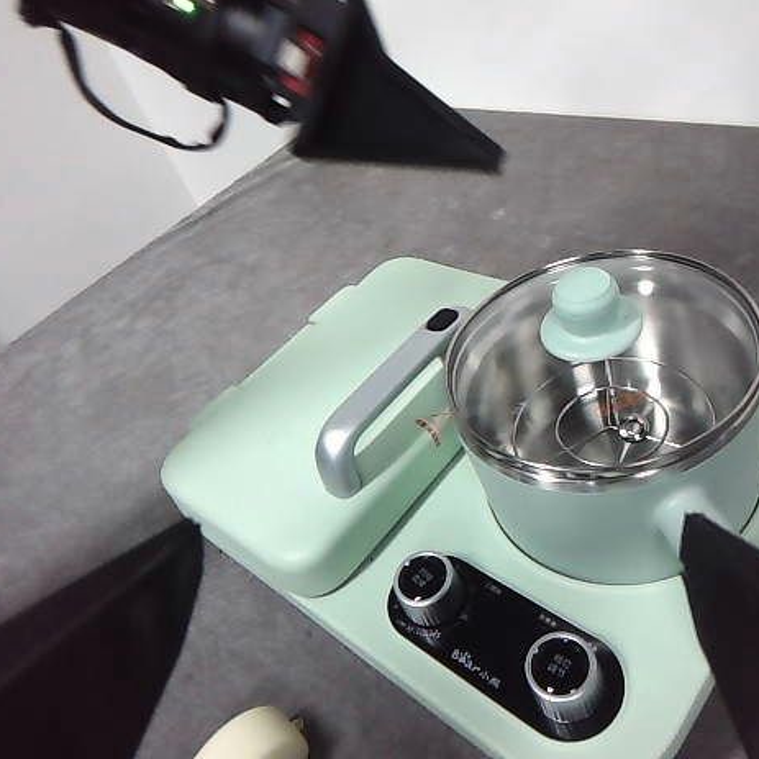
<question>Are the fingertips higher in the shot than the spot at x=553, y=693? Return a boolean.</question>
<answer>true</answer>
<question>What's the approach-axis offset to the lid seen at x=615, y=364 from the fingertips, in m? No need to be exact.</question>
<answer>0.24 m</answer>
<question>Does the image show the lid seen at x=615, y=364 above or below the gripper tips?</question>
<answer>above</answer>
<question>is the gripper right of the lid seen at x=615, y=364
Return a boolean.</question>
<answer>false</answer>
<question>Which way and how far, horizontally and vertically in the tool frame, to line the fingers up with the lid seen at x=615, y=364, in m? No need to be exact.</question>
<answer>0.09 m to the right, 0.06 m down</answer>
